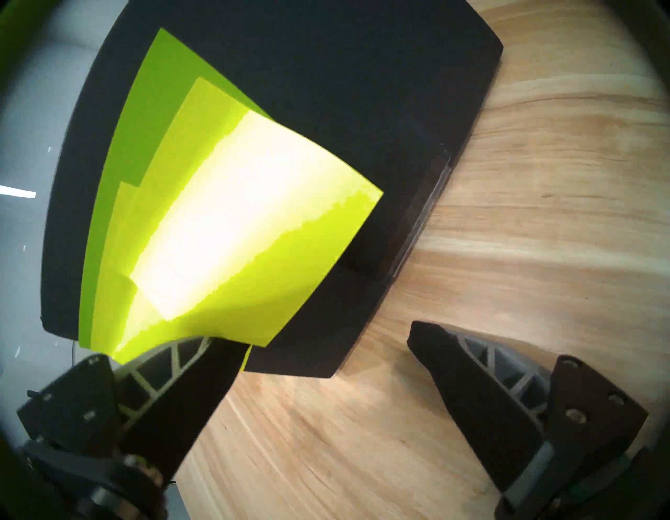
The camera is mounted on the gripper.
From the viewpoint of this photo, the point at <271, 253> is 0.088 m away.
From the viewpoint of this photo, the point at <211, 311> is 0.089 m away.
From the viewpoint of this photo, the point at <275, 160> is 0.082 m away.
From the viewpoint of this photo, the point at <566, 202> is 0.089 m away.
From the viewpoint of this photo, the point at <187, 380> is 0.071 m away.
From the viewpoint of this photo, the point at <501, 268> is 0.105 m away.
